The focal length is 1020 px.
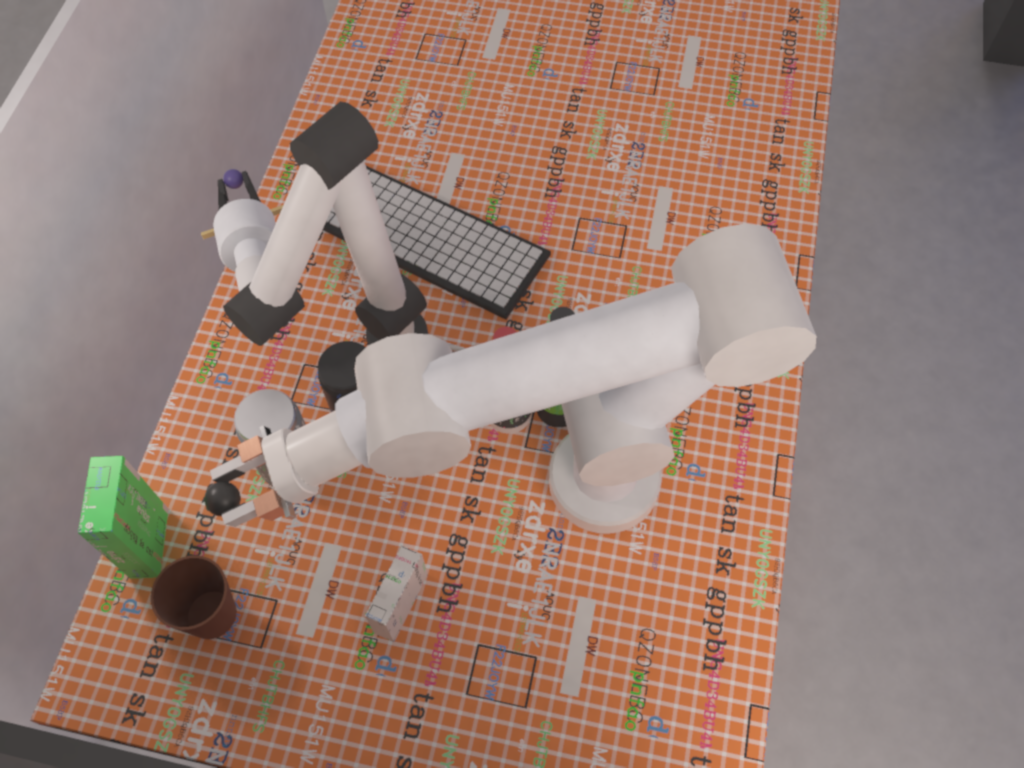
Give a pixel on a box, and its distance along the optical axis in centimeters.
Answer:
(123, 517), 116.4 centimeters

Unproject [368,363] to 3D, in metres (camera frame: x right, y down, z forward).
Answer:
(-0.153, -0.022, 1.080)

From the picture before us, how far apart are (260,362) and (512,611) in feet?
1.64

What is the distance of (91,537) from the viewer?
1141mm

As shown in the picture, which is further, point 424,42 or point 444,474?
point 424,42

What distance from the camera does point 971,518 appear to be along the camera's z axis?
2154 mm

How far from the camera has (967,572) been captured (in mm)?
2099

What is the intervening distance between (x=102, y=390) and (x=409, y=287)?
70.7 cm

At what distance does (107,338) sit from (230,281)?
0.36m

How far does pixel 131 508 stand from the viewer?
1.19 meters

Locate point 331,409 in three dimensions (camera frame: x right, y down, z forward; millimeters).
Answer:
(-231, 33, 1297)

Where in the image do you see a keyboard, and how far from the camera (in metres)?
(453,246), 1.488 metres

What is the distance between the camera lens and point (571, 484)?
1.29 m

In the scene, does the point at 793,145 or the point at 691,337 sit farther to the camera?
the point at 793,145

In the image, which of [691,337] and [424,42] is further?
[424,42]

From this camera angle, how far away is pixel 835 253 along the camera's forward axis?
2.48 meters

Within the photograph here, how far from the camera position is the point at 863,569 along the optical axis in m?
2.11

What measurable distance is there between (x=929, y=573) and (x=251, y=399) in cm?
151.0

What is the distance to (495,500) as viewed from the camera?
1316mm
